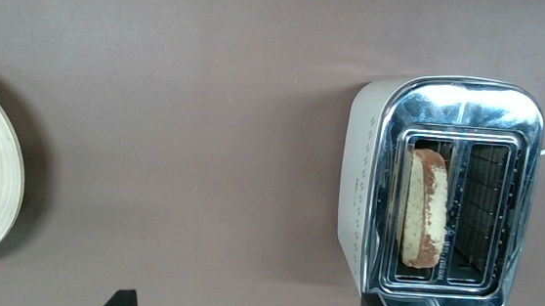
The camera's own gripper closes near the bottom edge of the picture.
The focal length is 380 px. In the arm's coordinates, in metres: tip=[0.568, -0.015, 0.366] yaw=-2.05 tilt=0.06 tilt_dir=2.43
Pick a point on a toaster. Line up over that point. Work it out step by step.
Toaster: pixel (362, 181)
Spot straight below the gripper: (271, 160)
Error right in the image ≈ 0.096 m
Error up in the image ≈ 0.001 m
Image right, in the arm's axes = (cos(yaw), sin(yaw)) = (cos(-2.05), sin(-2.05)) = (-0.461, -0.887)
Image up, in the arm's axes = (-sin(yaw), cos(yaw)) = (0.887, -0.461)
Move = error right · image right + error up · image up = 0.096 · (-0.461, -0.887) + 0.001 · (0.887, -0.461) = (-0.043, -0.086) m
New position = tip + move = (0.568, -0.015) + (-0.043, -0.086) = (0.525, -0.101) m
Distance to move = √((-0.043)² + (-0.086)²) = 0.096 m
Lined up to begin with (within 0.02 m)? 0.096 ≥ 0.02, so no
